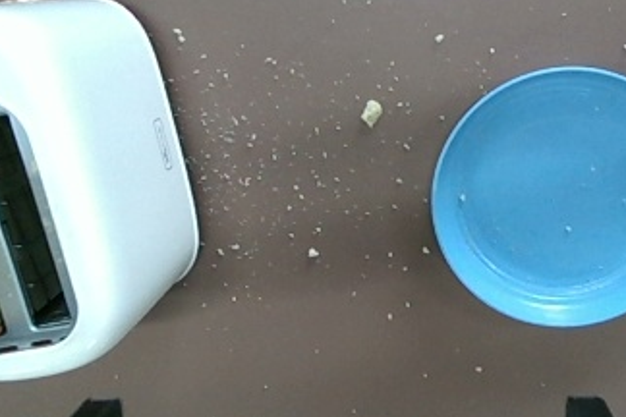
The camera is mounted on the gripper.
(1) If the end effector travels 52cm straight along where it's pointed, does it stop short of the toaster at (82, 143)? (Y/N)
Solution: N
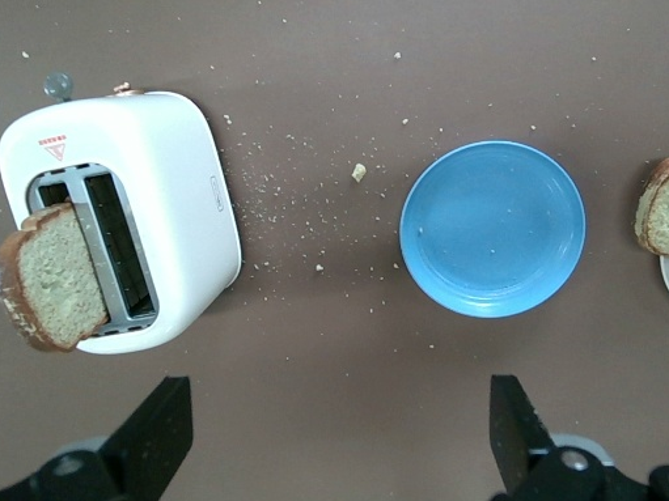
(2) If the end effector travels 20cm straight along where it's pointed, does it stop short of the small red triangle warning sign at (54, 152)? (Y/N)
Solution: Y
